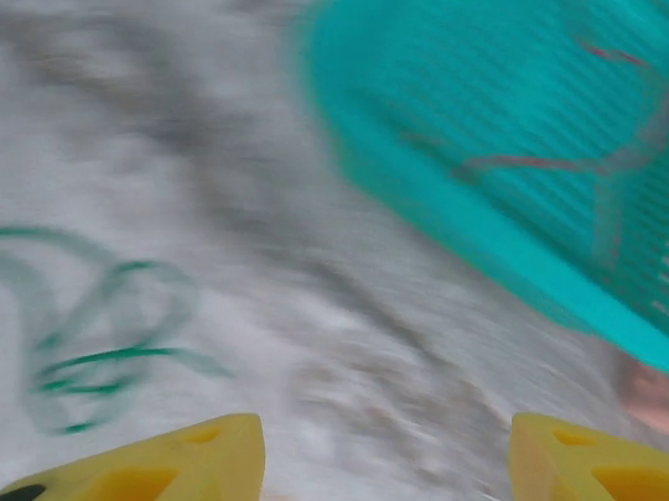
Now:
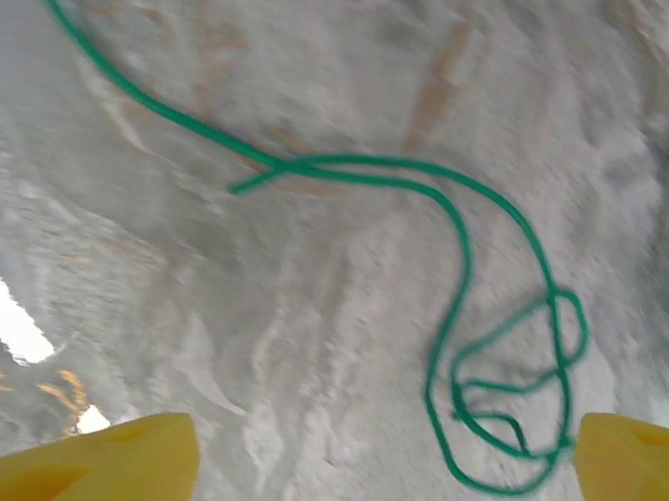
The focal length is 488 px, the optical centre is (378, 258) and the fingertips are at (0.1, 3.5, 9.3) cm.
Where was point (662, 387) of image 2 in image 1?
[299, 286]
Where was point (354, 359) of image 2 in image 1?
out of view
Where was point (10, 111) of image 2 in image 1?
out of view
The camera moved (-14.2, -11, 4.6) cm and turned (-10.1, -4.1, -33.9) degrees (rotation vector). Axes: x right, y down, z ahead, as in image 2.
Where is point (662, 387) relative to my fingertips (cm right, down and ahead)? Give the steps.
Same point in image 1: (299, 286)
Lens distortion: small
With the camera's turn undone = (299, 286) rotated by (10.1, 4.1, 33.9) degrees = (354, 166)
Parallax in x = 354 - 662 = -308 px
Pixels from centre = 354 - 378 = -24 px
Depth = (focal length * move right - pixels from centre * move ahead) / parallax = (488 * (-14.2) - (-24) * 4.6) / (-308) = (-6929.6 - (-110.4)) / (-308) = -6819.2 / (-308) = 22.1 cm
Right of the camera: about 13.0 cm
Down from the camera: about 6.0 cm
From the fingertips = (right, down, depth) - fingertips = (13.0, 6.0, 22.1) - (0.1, 3.5, 9.3) = (12.9, 2.5, 12.8) cm
Between the fingers? no
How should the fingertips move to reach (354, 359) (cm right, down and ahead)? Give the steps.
Same point in image 1: out of view, so can't triangulate
Depth by eye: about 16.4 cm
Right of the camera = (x - centre x) * depth / focal length = (354 - 378) * 16.4 / 488 = -0.8 cm
Down from the camera = (y - centre y) * depth / focal length = (359 - 258) * 16.4 / 488 = 3.4 cm
From the fingertips = (right, down, depth) - fingertips = (-0.8, 3.4, 16.4) - (0.1, 3.5, 9.3) = (-0.9, -0.1, 7.1) cm
Between the fingers? no
